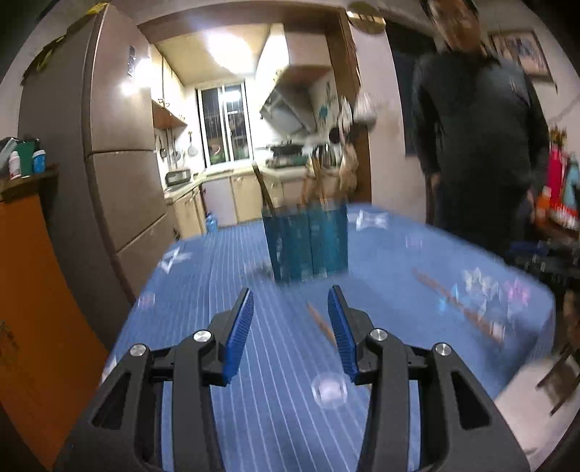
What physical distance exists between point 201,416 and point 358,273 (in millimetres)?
399

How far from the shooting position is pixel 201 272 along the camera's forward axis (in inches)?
19.28

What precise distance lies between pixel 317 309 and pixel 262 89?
9.297 ft

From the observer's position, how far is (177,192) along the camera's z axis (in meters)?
1.667

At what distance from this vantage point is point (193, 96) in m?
2.653

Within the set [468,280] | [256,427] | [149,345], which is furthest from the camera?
[468,280]

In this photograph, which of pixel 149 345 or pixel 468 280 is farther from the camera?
pixel 468 280

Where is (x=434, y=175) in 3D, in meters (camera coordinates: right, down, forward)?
(0.514, -0.231, 0.656)

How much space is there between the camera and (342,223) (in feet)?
1.238

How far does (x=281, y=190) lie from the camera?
1.685 meters

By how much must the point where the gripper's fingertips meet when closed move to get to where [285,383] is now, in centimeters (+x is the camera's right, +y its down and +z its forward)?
(-0.6, 12.7, 8.5)

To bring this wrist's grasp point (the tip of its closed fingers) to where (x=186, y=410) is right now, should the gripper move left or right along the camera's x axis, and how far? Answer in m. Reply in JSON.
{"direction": "left", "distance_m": 0.029}

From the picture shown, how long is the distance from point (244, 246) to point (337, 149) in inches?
53.27

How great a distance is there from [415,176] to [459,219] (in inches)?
45.55

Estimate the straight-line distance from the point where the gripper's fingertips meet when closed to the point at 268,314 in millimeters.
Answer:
224

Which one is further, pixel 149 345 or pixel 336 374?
pixel 149 345

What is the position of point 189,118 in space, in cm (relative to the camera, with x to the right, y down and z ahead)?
(-154.6, -184.5, 275.7)

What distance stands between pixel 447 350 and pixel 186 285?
18.90 inches

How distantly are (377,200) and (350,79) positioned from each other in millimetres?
908

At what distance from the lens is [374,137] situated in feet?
4.403

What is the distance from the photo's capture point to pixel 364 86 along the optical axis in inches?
47.03

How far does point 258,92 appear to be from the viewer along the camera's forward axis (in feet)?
8.780

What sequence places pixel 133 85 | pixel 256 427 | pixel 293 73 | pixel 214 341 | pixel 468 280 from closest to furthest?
1. pixel 214 341
2. pixel 256 427
3. pixel 468 280
4. pixel 133 85
5. pixel 293 73

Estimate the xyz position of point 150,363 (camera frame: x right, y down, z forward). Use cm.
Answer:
(-5.2, 4.5, 6.1)

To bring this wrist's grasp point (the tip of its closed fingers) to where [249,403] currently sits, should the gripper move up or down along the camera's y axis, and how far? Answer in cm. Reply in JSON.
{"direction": "down", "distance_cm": 14.2}

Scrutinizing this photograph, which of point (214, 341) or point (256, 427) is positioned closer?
point (214, 341)

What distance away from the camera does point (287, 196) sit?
1643 millimetres
